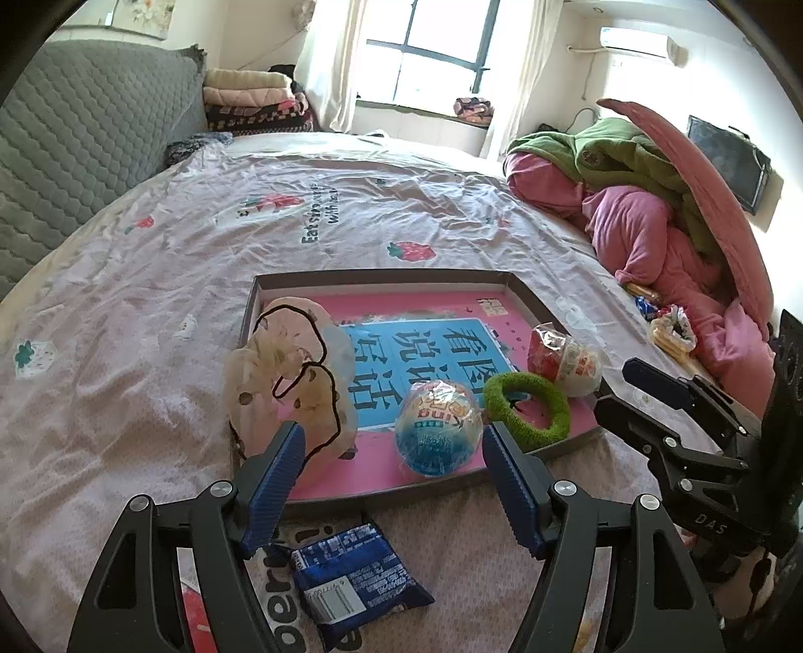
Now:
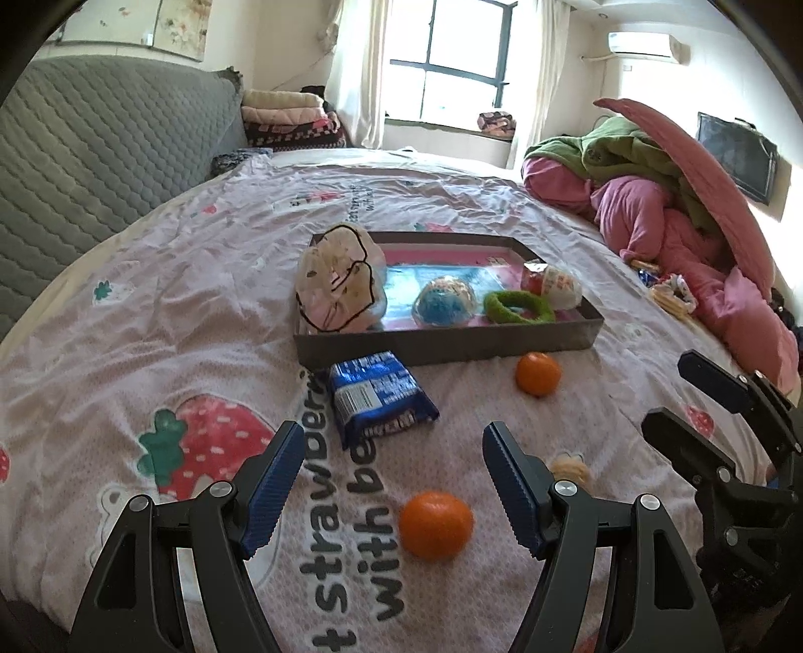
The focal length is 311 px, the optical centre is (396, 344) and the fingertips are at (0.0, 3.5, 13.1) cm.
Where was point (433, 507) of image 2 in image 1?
out of view
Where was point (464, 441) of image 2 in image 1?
[461, 614]
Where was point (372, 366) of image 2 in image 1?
[347, 552]
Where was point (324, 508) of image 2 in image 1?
out of view
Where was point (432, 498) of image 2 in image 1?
out of view
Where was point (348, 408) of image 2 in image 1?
[324, 615]
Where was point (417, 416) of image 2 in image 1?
[408, 606]
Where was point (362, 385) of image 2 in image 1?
[337, 582]
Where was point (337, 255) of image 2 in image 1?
[282, 349]
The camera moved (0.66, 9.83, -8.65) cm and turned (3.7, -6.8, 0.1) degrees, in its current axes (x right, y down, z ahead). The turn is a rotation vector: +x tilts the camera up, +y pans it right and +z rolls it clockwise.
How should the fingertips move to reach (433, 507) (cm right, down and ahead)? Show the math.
Same point in image 1: out of view, so can't triangulate
Depth by eye ≈ 14.2 cm
Right of the camera ≈ 1.9 cm
Down from the camera ≈ 8.3 cm
From the fingertips = (right, down, depth) − fingertips = (1.9, 8.3, 14.2) − (0.0, 3.5, 13.1) = (1.9, 4.8, 1.1) cm
Between the fingers? no
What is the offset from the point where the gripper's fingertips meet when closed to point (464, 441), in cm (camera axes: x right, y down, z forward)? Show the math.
Same point in image 1: (461, 614)
Lens distortion: too large to triangulate
Depth by eye ≈ 19.6 cm
Right of the camera ≈ 4.5 cm
Down from the camera ≈ 6.4 cm
From the fingertips = (right, down, depth) − fingertips = (4.5, 6.4, 19.6) − (0.0, 3.5, 13.1) = (4.5, 2.9, 6.5) cm
Between the fingers? no
